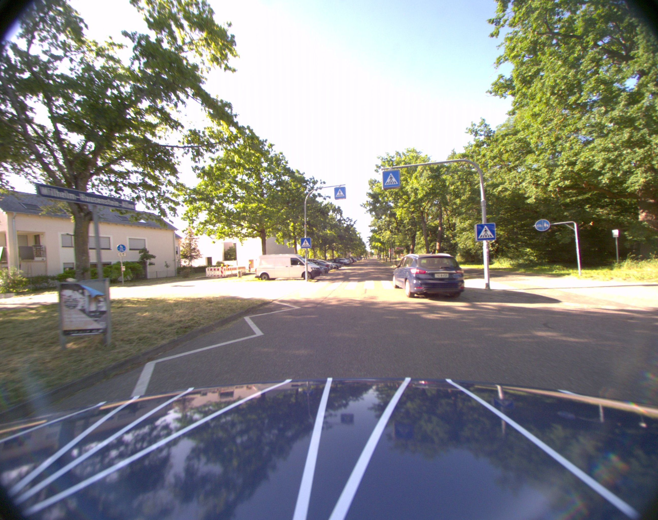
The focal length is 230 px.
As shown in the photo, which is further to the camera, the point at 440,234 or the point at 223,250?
the point at 223,250

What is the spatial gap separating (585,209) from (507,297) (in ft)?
52.4

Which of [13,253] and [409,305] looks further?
[13,253]

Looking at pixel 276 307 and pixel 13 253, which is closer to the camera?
pixel 276 307

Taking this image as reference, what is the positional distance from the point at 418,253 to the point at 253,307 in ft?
189

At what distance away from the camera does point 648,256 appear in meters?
14.1

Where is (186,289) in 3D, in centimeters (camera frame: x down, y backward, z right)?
(177, -1518, -948)

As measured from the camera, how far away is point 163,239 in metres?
32.3

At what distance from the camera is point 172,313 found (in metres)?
6.97

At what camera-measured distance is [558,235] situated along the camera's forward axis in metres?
18.8

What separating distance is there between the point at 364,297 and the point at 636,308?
7.94 m

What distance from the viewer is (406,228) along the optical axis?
114ft

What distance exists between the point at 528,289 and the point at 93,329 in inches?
563

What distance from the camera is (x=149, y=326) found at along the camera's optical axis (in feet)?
19.0

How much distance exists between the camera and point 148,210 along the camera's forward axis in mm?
7872

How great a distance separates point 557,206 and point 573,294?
11.0m

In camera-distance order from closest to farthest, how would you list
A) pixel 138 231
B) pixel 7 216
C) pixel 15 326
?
pixel 15 326 → pixel 7 216 → pixel 138 231

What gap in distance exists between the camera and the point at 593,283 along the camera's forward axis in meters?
10.6

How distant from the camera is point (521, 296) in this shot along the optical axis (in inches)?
359

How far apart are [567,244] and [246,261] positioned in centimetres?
4965

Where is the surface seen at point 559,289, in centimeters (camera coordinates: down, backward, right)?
(114, -995, 988)

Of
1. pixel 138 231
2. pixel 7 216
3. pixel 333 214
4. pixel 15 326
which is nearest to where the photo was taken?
pixel 15 326

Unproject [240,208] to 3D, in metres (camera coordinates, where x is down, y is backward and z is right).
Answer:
(-4.04, -17.12, -6.66)
